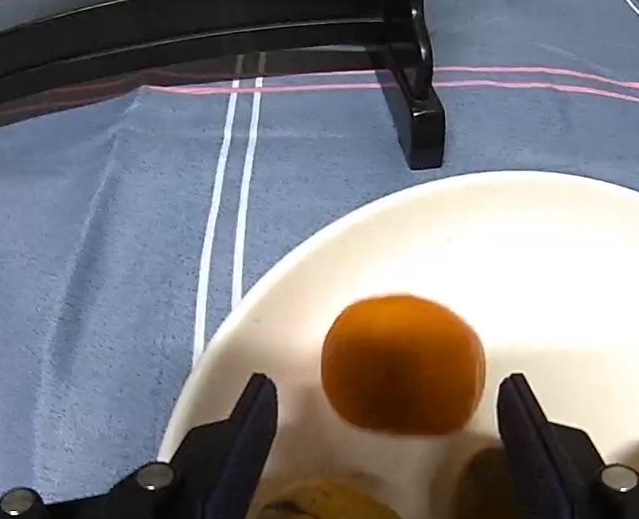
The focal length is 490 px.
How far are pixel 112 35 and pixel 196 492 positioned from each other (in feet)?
0.742

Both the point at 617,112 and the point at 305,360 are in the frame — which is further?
the point at 617,112

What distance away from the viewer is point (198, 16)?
0.219 metres

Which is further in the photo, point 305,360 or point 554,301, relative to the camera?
point 554,301

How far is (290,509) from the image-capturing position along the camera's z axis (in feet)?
0.342

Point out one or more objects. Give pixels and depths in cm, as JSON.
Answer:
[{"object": "round worktop", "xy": [25, 270], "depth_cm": 18.0}, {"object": "curvy black stand", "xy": [144, 14], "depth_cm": 21.4}, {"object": "big glossy white plate", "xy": [585, 246], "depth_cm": 16.3}, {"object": "round orange", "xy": [402, 362], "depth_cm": 11.8}]

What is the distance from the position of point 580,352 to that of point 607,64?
0.667 ft

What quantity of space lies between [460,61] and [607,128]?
91mm

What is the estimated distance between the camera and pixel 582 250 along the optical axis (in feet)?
0.534

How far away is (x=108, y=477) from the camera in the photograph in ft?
0.450

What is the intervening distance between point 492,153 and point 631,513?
0.184 meters

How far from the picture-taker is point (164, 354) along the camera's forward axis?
164mm

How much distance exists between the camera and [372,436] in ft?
0.452

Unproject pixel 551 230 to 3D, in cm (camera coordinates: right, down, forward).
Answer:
(8.4, -1.1, 16.4)

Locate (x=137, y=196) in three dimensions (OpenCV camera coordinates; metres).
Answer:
(-0.081, -0.028, 0.207)

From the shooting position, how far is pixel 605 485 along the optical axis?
0.065m

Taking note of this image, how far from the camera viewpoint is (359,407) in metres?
0.122

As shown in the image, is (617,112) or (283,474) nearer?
(283,474)
